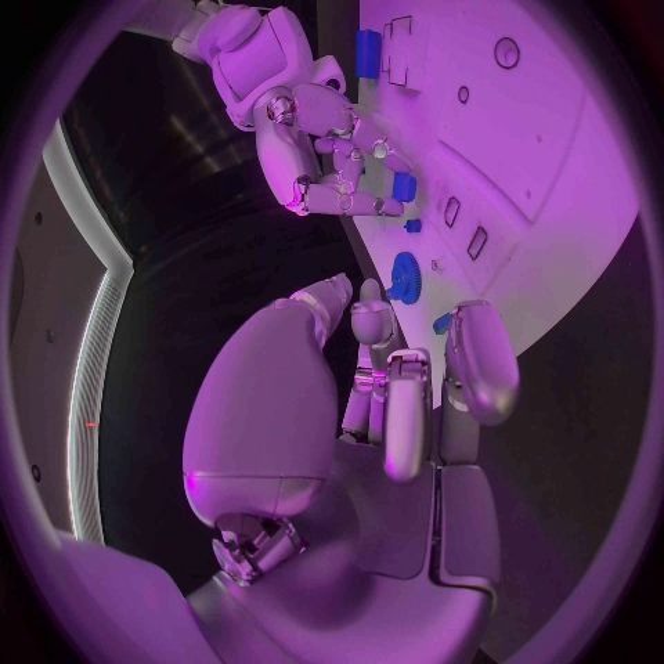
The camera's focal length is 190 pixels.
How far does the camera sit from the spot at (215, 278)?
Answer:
The distance from the camera to the spot at (215, 278) comes out to 80.9 centimeters.
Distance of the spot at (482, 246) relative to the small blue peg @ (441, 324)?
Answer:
The spot at (482, 246) lies at a distance from the small blue peg @ (441, 324) of about 7.4 centimeters.
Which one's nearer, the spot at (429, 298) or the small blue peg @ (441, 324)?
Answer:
Between the spot at (429, 298) and the small blue peg @ (441, 324), the one that comes first in depth is the small blue peg @ (441, 324).
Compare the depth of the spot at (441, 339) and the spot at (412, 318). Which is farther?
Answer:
From the camera's viewpoint, the farther of the spot at (441, 339) and the spot at (412, 318) is the spot at (412, 318).
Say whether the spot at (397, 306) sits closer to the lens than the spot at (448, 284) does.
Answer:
No
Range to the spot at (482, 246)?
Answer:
The spot at (482, 246) has a depth from the camera of 11.8 centimeters.
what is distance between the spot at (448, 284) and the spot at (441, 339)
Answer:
The distance from the spot at (448, 284) to the spot at (441, 339) is 5.5 centimeters.
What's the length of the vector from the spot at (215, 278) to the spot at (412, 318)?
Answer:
In the real scene, the spot at (215, 278) and the spot at (412, 318) are separated by 92.8 centimeters, point to point.
